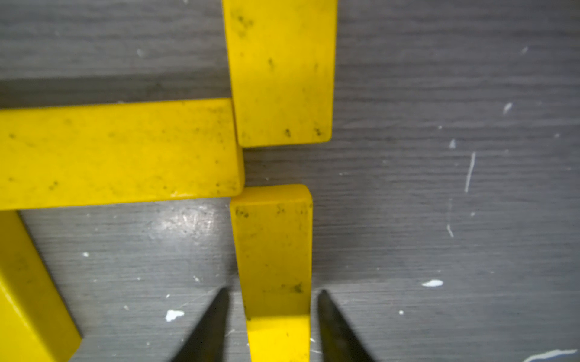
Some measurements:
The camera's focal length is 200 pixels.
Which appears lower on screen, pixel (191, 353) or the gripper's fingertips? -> In the frame, pixel (191, 353) appears lower than the gripper's fingertips.
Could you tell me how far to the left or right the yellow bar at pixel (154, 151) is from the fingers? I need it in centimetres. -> Looks like 3.9 cm left.
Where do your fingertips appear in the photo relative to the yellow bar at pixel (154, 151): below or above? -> The fingertips appear below the yellow bar at pixel (154, 151) in the photo.
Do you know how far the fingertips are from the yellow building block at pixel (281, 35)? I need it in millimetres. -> 96 mm, roughly.
